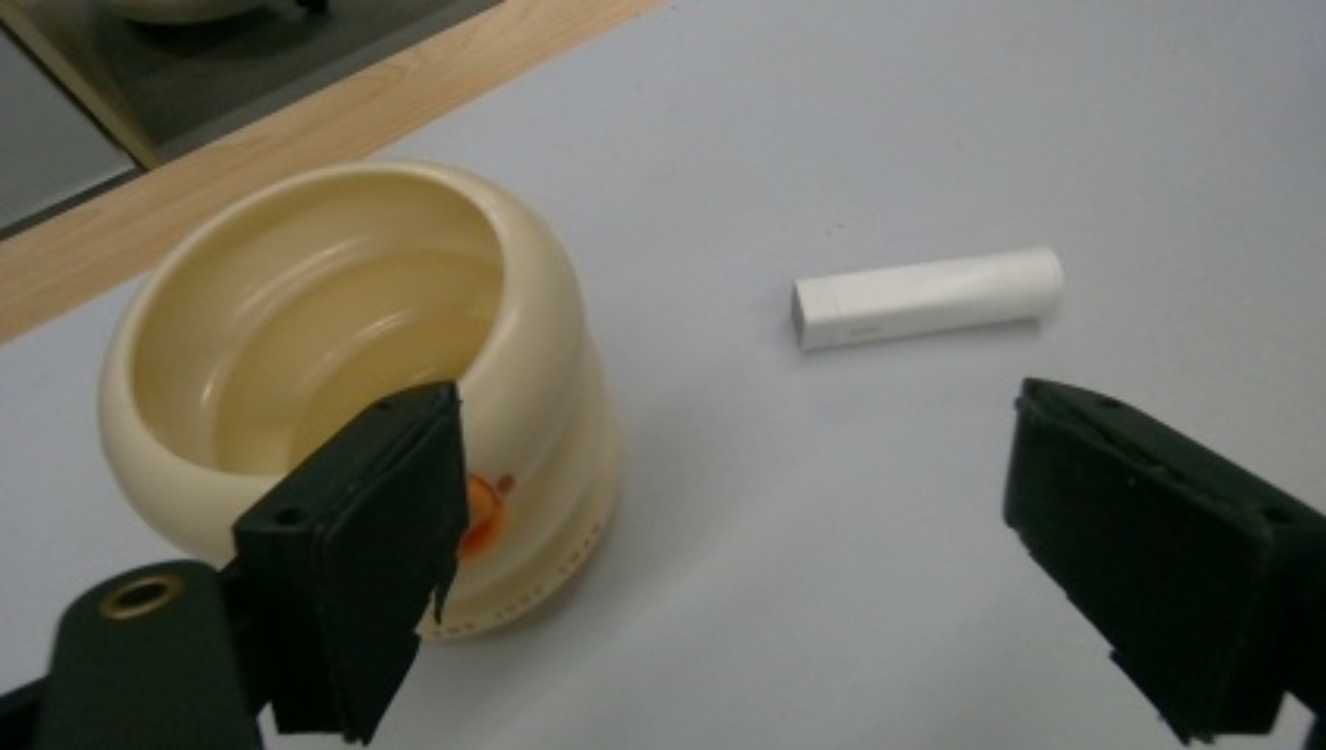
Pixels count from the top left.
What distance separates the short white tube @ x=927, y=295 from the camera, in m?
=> ~0.230 m
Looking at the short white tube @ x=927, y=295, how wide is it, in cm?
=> ~2.4 cm
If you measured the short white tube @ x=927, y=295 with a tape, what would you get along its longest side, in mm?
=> ~92 mm
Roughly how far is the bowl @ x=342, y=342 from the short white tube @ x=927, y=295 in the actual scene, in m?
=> ~0.185 m
